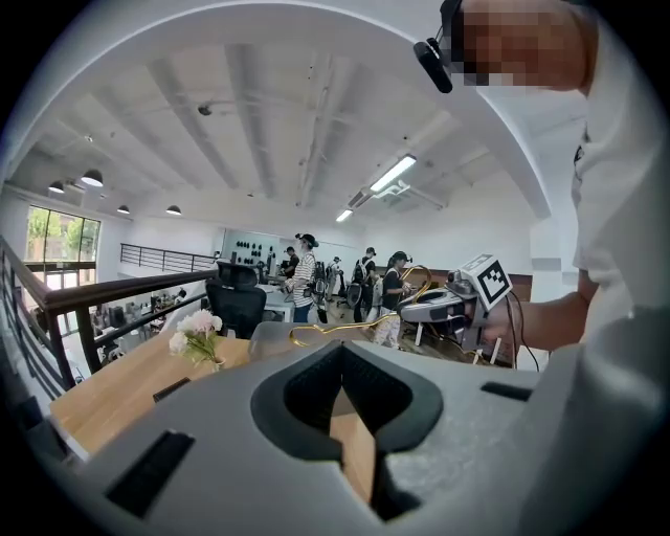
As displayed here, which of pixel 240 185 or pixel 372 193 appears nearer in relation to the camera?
pixel 372 193

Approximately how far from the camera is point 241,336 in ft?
3.537

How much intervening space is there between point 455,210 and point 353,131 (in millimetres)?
2504

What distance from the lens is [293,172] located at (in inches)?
152.33

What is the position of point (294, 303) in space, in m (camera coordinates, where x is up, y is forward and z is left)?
(-0.422, 1.731, 0.464)

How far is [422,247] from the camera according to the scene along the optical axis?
11.525 feet

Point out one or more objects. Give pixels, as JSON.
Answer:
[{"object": "hangers", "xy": [337, 328]}]

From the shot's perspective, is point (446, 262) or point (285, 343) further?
point (446, 262)

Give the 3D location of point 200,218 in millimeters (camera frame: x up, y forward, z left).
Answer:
(1755, 4638, 4970)

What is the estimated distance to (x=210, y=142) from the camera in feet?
8.413

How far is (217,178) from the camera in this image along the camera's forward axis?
415.0cm

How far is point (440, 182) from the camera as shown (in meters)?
2.651

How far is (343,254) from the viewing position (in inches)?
225.61

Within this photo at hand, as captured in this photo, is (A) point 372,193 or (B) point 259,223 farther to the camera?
(B) point 259,223

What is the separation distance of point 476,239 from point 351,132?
9.514 feet

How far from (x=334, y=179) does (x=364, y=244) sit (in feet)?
8.812

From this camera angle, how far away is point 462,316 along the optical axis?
0.207 metres

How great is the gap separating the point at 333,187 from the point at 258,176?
7.188 ft
